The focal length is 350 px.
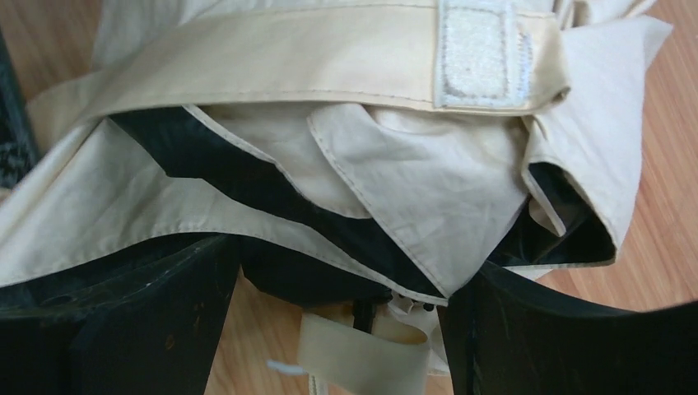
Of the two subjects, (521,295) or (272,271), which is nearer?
(521,295)

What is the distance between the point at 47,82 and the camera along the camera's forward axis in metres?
0.137

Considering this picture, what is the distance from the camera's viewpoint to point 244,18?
0.094m

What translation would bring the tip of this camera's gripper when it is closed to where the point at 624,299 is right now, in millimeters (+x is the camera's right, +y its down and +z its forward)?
(188, 50, 79)

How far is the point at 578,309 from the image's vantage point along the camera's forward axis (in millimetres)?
68

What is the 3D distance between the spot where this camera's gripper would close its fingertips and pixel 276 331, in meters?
0.049

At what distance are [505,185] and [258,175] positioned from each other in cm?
6.2

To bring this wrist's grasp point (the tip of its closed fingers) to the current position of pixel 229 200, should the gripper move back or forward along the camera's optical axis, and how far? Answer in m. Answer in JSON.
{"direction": "back", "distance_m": 0.037}

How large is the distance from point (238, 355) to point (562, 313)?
0.130m

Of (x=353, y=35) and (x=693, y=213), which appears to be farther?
(x=693, y=213)

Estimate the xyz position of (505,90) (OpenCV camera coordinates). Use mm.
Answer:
(36, -24, 79)

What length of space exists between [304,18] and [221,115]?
3.2 centimetres

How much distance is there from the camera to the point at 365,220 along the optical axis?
3.52 inches

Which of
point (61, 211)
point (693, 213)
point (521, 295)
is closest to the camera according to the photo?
point (521, 295)

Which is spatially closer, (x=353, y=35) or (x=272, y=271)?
(x=353, y=35)

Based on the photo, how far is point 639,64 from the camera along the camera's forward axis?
0.097m

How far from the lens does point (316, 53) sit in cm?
8.3

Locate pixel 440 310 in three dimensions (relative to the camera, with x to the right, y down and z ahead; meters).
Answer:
(0.034, 0.041, 0.126)

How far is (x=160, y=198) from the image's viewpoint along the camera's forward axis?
0.375ft

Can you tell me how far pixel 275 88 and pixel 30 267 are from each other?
8.9 centimetres

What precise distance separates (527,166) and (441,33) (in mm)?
37

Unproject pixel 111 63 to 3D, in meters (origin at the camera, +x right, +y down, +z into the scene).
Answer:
(-0.081, -0.046, 0.121)

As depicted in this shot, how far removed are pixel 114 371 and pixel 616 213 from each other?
122 millimetres

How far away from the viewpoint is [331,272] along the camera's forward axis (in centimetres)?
11.6

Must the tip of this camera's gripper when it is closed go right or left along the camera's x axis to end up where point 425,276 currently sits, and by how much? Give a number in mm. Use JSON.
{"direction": "right", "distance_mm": 27}

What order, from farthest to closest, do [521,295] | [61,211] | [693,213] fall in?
1. [693,213]
2. [61,211]
3. [521,295]

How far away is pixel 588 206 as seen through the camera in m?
0.088
